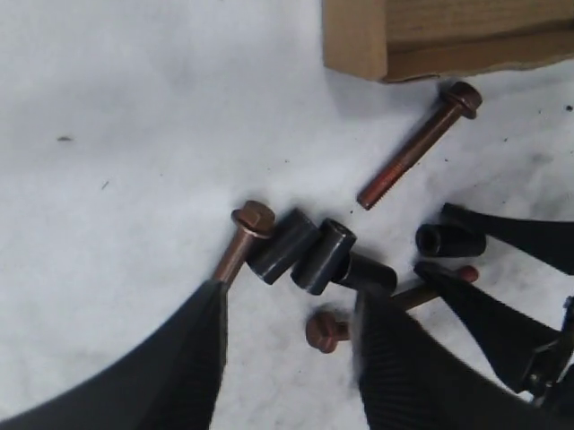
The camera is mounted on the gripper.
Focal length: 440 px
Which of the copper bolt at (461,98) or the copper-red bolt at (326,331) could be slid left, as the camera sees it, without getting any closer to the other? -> The copper-red bolt.
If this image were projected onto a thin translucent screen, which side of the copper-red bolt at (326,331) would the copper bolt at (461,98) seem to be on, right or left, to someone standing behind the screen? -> Left.
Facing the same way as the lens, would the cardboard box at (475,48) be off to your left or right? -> Right.
